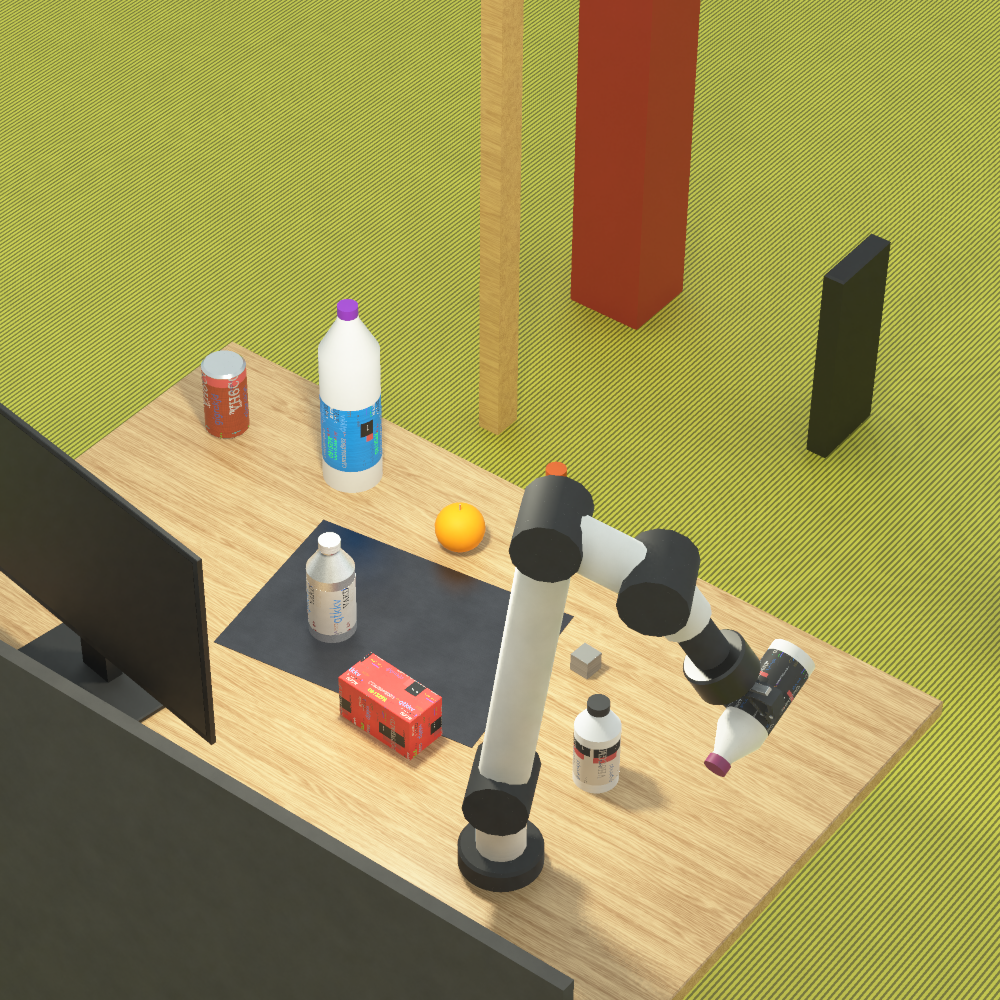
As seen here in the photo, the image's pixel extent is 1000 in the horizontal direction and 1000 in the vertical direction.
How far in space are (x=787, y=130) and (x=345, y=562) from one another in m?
2.729

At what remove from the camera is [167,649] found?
3.846 m

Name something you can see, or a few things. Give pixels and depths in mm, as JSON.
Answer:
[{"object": "monitor", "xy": [103, 584], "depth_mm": 3898}, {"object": "bottle", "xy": [746, 719], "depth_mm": 3543}]

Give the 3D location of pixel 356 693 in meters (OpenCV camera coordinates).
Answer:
(-0.190, 0.256, 3.972)

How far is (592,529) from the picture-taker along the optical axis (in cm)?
341.5

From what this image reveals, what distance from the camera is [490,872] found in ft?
12.396

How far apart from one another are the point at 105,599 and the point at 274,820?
516 millimetres

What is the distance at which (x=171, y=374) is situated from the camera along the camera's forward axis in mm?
5867

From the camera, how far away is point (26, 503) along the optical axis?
3958 millimetres

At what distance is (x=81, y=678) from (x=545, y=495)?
3.031 feet

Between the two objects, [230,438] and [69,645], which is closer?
[69,645]

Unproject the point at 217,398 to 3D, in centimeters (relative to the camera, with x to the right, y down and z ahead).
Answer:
(-41.4, -14.9, 439.9)

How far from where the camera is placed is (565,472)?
4.212m

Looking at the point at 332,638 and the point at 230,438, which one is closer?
the point at 332,638

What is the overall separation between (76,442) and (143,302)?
44.3 cm

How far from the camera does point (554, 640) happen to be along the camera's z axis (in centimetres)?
354.1

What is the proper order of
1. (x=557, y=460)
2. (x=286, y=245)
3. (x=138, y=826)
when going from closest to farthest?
(x=138, y=826), (x=557, y=460), (x=286, y=245)

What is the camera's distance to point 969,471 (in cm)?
567.1
